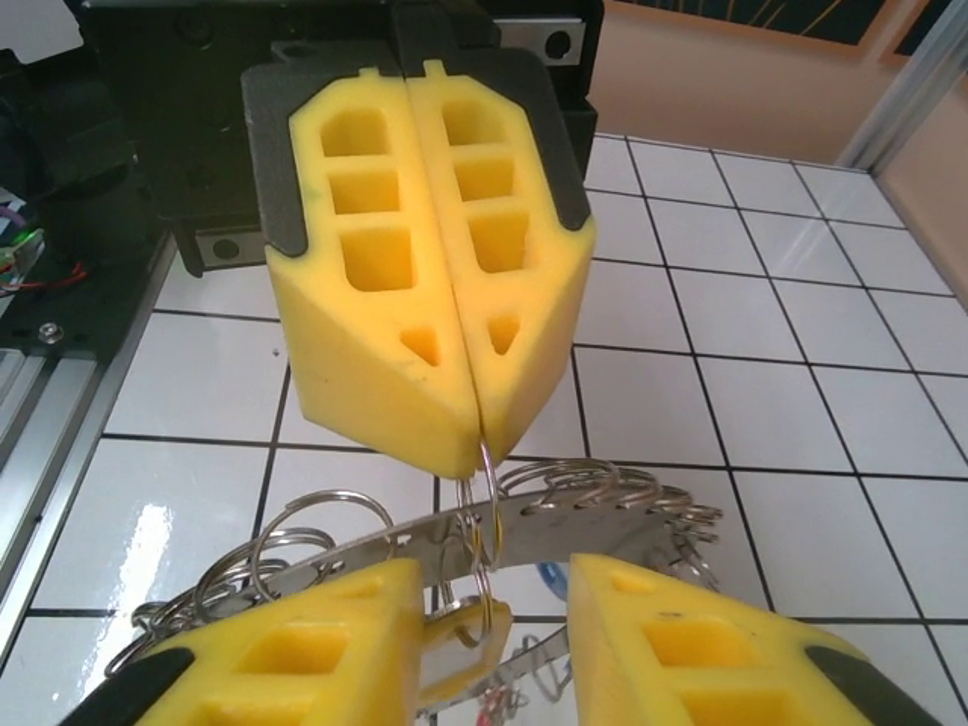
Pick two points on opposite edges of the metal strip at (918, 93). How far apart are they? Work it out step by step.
Actual span: about 5.5 cm
Opposite edges: (895, 77), (936, 106)
Span in pixels = sqrt((936 - 895)^2 + (106 - 77)^2) = 50 px
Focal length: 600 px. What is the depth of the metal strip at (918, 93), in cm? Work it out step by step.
Depth = focal length * actual span / span in pixels = 600 * 5.5 / 50 = 66.0 cm
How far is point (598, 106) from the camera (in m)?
0.676
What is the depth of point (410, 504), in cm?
35.3
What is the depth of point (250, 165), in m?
0.127
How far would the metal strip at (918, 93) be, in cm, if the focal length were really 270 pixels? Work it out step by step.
Depth = focal length * actual span / span in pixels = 270 * 5.5 / 50 = 29.7 cm
